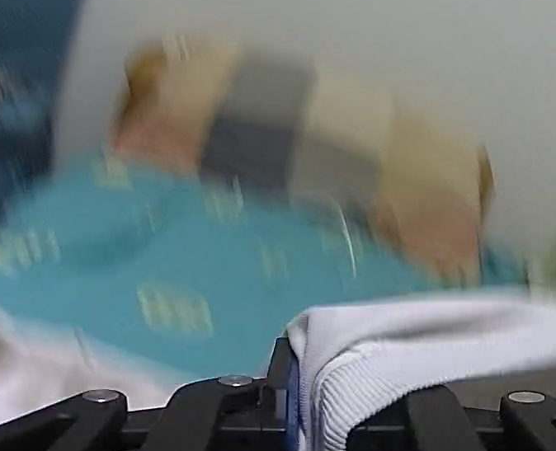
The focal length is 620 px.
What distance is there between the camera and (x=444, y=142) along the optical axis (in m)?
1.289

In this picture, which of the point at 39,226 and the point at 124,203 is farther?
the point at 124,203

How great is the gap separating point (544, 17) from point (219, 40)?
80.2 centimetres

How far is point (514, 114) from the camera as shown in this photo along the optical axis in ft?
4.723

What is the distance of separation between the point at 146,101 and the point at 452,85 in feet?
2.353

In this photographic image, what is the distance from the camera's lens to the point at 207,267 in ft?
2.515

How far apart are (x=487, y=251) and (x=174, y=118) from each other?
68.8 centimetres

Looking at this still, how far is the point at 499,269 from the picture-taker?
3.784 ft

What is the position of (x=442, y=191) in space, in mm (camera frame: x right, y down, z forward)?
(327, -67, 1200)

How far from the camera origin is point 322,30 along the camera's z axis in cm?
136.8

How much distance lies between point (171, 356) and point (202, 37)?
0.885 metres

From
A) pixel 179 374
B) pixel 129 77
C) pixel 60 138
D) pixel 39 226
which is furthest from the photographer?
pixel 60 138

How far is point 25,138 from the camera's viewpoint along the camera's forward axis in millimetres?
1066

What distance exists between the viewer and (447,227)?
3.793ft

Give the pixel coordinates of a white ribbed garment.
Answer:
[473, 333]

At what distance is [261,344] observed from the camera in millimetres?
633

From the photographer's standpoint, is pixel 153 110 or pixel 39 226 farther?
pixel 153 110

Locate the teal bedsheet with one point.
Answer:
(110, 259)

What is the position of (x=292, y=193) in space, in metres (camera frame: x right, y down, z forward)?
(0.026, -0.057, 1.106)
